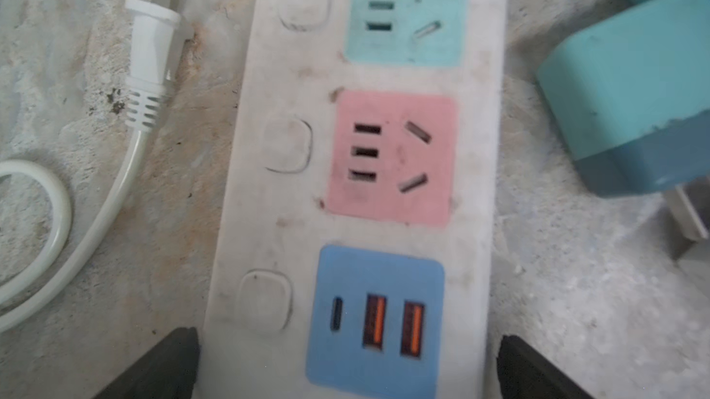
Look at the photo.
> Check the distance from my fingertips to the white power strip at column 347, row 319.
roughly 0.022 m
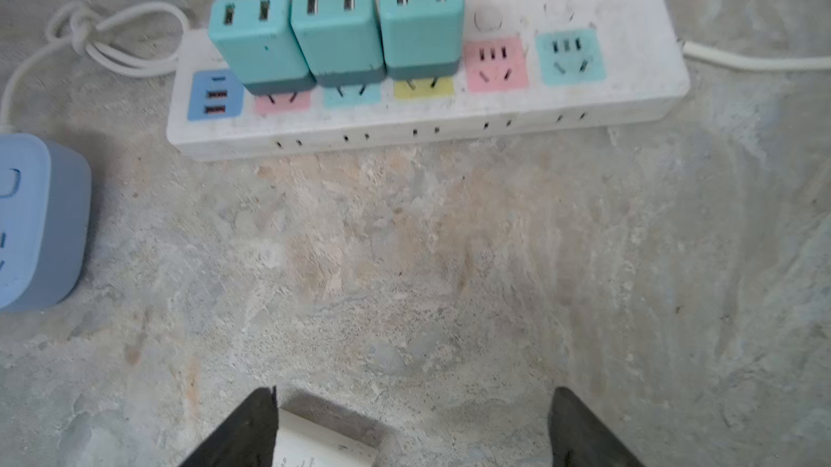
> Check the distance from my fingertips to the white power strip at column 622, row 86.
roughly 0.199 m
